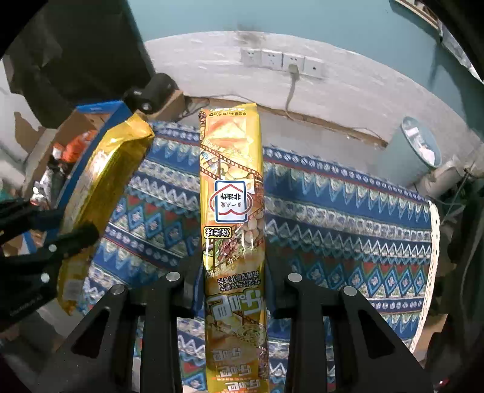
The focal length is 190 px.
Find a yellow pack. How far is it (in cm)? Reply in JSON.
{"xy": [230, 149], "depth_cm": 10.9}
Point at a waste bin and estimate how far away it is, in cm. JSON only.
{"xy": [390, 163], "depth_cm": 55.7}
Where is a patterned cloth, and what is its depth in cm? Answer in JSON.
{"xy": [341, 225], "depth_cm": 25.1}
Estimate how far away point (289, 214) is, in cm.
26.8
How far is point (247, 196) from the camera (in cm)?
10.1
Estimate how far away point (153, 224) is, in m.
0.269
